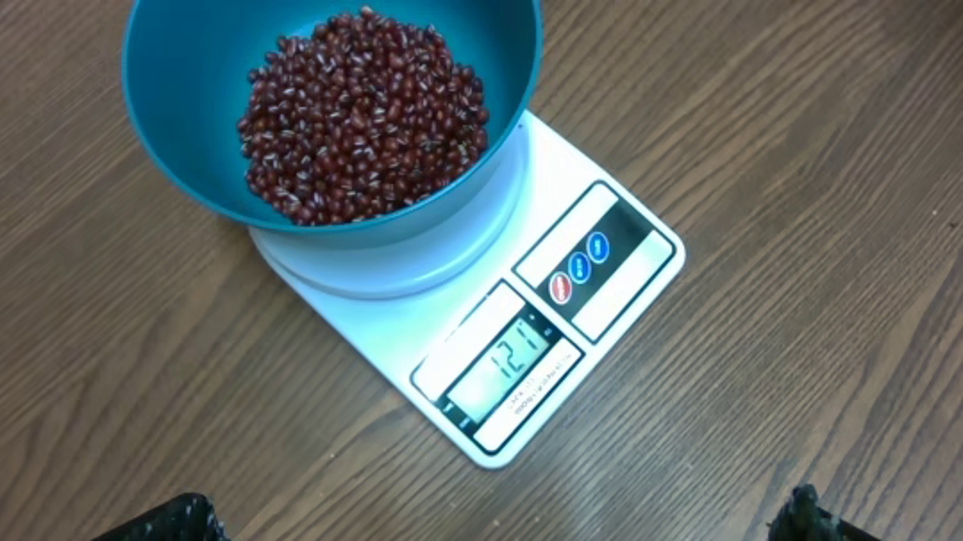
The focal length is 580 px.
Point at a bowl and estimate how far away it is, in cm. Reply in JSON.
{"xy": [197, 41], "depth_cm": 25.9}
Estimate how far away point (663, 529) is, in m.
0.276
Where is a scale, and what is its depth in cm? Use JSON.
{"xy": [486, 309], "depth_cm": 28.2}
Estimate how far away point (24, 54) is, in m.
0.351
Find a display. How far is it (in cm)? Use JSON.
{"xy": [519, 349], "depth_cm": 28.0}
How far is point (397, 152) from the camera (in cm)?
26.7
